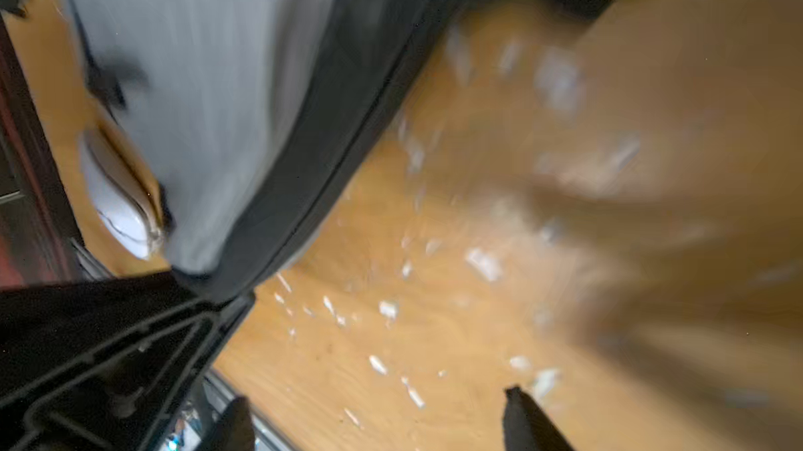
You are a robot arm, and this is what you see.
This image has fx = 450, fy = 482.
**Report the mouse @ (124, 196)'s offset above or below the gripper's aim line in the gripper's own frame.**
Down 2.5 in

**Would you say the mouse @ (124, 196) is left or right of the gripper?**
left

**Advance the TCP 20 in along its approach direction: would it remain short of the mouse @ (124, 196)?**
Nope

